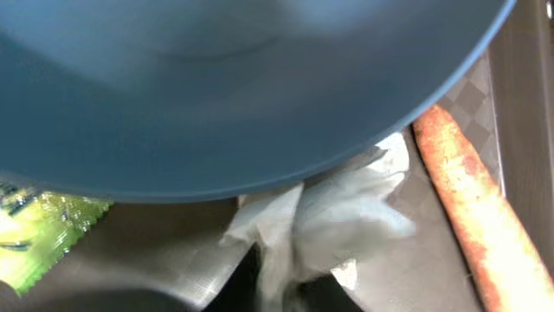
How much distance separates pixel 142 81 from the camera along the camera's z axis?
93mm

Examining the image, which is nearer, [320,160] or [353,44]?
[320,160]

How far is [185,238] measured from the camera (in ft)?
0.362

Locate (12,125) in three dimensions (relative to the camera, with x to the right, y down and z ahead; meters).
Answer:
(-0.060, -0.007, 0.063)

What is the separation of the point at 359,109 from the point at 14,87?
91mm

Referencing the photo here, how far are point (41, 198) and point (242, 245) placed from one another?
0.070 m

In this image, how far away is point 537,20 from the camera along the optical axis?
0.123 m

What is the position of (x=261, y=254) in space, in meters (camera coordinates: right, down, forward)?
(-0.005, 0.030, 0.085)

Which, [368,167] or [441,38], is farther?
[368,167]

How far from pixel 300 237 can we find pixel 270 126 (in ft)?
0.118

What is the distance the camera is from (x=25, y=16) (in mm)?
85

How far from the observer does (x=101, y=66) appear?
91mm

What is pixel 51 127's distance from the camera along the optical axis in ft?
0.222

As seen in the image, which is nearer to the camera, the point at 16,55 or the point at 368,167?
the point at 16,55

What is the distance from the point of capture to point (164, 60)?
99mm

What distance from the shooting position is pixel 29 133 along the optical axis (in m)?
0.063

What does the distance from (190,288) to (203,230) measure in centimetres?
2.4
